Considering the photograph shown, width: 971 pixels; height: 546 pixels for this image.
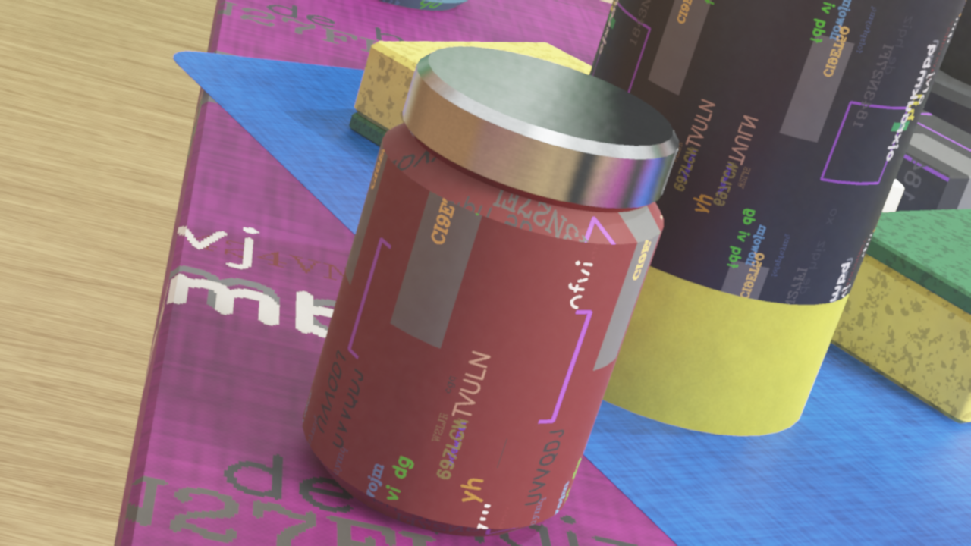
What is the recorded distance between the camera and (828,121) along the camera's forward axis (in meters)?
0.463

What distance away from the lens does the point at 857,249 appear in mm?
493

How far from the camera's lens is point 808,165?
0.467 m

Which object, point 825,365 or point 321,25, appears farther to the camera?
point 321,25

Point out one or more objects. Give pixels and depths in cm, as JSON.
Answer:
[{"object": "jar", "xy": [488, 291], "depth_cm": 37.7}]

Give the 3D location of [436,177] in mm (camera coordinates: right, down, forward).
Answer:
(-10, -20, 378)

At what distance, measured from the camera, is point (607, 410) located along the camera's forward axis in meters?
0.489

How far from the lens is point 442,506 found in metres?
0.395

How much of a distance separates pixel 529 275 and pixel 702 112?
0.355 feet

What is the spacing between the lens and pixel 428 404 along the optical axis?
1.271 feet

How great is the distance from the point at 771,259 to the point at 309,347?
12.1 cm

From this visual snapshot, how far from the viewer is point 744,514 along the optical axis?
0.456 meters

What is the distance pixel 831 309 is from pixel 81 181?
2177 millimetres

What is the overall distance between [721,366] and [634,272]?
0.104 metres

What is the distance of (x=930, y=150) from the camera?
74.4cm

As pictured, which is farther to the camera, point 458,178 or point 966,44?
point 966,44

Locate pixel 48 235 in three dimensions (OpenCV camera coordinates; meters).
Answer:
(-0.560, -0.048, 2.372)

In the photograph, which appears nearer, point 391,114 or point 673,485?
point 673,485
